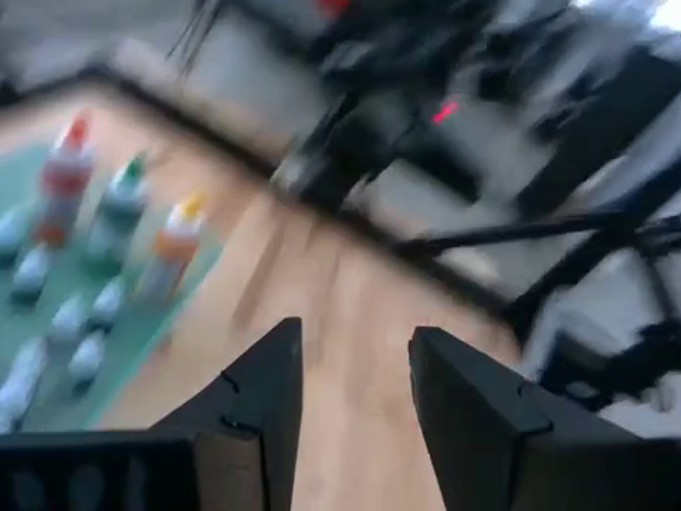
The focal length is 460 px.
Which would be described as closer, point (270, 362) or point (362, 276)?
point (270, 362)

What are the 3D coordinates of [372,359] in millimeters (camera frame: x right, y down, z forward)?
(33, 109, 482)

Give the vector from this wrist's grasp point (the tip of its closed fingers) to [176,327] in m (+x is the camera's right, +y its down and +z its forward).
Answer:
(-0.143, 0.040, 0.268)

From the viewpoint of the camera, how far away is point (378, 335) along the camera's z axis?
0.515m

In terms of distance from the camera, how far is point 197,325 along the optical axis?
39.0cm

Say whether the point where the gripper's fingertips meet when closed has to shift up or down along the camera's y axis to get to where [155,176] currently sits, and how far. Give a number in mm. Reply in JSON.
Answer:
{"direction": "up", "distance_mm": 107}

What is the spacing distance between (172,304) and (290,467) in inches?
13.16

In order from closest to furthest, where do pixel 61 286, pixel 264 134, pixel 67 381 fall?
1. pixel 67 381
2. pixel 61 286
3. pixel 264 134

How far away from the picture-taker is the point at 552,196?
250.0 cm

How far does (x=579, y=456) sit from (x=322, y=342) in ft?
1.361

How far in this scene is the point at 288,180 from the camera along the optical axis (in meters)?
0.633

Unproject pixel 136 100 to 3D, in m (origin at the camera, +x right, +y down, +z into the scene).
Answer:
(-0.263, -0.201, 0.580)

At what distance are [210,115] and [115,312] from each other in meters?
0.372

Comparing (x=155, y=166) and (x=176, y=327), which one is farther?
(x=155, y=166)

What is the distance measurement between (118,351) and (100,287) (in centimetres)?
6.1

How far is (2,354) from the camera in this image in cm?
29.0

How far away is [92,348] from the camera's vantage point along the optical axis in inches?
12.81

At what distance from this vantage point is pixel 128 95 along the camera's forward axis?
1.896ft

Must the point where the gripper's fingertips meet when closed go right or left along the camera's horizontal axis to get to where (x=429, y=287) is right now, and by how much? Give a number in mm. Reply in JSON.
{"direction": "right", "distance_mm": 117}

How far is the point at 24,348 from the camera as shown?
29.9 cm

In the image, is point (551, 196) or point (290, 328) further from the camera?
point (551, 196)

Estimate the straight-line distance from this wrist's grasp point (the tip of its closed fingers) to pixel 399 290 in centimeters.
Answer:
49.5

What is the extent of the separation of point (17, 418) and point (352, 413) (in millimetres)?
260

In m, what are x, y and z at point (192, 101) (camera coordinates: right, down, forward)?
(-0.210, -0.217, 0.639)

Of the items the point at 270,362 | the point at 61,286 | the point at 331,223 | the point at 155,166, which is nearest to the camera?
the point at 270,362

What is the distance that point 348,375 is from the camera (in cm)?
44.7

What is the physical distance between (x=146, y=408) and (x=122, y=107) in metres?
0.398
